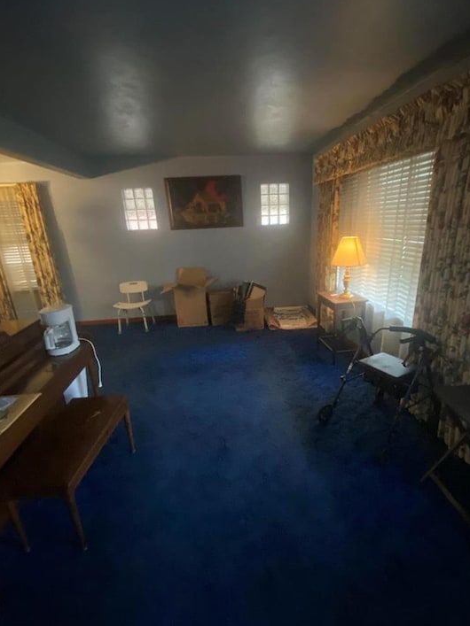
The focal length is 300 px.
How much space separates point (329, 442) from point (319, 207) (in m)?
3.22

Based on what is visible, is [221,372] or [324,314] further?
[324,314]

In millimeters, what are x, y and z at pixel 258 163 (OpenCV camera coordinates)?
(374, -2234, 4543)

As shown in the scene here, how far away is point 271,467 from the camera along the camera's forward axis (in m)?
1.89

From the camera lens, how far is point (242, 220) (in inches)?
185

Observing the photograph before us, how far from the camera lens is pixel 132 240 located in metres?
4.75

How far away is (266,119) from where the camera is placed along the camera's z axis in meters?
2.83

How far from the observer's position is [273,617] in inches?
45.1

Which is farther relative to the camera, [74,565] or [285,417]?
[285,417]

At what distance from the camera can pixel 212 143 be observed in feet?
12.3

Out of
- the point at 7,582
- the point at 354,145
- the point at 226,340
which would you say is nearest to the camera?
the point at 7,582

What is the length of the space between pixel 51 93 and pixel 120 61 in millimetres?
758

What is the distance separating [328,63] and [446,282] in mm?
1521

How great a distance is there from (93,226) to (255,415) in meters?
3.86

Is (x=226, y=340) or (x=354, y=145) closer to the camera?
(x=354, y=145)

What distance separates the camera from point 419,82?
6.83 ft

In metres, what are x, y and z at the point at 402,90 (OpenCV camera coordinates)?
(1.26, -1.67, 2.23)

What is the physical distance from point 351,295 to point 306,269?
5.88ft

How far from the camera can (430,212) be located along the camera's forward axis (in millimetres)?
1990

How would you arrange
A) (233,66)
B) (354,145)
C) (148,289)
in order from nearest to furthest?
(233,66) < (354,145) < (148,289)

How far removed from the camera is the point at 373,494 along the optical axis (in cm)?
162

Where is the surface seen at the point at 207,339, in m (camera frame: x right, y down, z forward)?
(-0.36, 0.38, 4.15)

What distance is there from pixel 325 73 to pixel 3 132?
2576 mm
